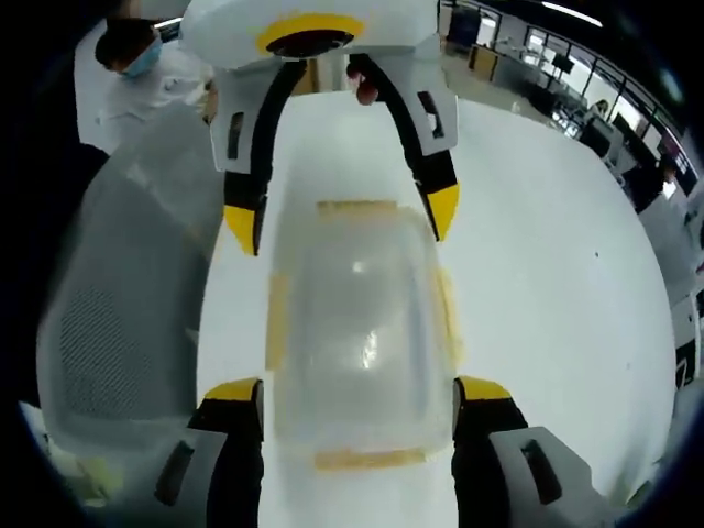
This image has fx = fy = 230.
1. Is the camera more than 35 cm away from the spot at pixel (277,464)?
No
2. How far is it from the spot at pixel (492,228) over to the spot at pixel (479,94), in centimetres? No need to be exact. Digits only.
363
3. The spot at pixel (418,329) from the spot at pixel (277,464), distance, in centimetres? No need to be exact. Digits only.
19
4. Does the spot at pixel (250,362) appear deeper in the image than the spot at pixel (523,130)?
No
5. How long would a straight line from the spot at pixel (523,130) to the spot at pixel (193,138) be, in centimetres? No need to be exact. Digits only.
73
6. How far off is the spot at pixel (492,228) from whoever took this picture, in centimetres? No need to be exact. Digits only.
26
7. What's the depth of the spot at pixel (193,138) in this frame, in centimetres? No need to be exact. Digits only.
24
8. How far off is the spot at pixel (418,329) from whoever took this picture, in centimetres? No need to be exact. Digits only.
21
